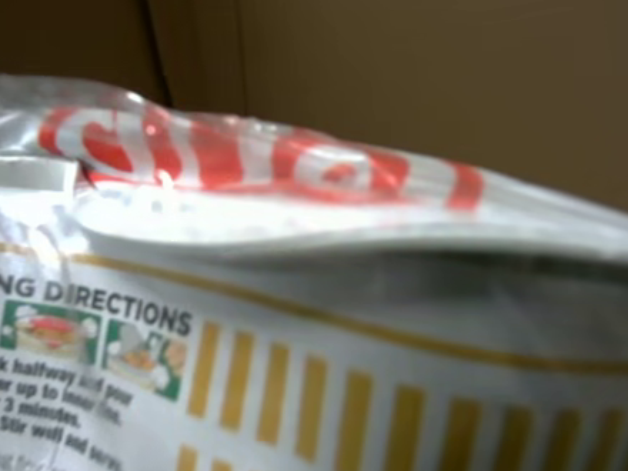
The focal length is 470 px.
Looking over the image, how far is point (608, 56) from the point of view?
1.189 ft

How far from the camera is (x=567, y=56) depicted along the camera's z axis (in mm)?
378

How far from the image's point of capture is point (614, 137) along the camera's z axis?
0.389 metres

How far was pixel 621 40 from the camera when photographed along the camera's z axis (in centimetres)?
35.3

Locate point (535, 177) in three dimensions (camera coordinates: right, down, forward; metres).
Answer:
(0.209, -0.055, 0.443)

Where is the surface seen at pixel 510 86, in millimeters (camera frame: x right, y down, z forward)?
(173, -132, 413)

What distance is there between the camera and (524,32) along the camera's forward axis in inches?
15.16

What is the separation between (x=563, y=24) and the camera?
1.212 feet

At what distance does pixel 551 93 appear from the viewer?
0.398 meters

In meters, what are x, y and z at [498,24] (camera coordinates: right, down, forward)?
(0.155, -0.176, 0.392)

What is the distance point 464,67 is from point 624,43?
0.121 metres

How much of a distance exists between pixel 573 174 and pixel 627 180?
42mm

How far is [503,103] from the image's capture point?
42.4cm

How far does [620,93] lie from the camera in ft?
1.214
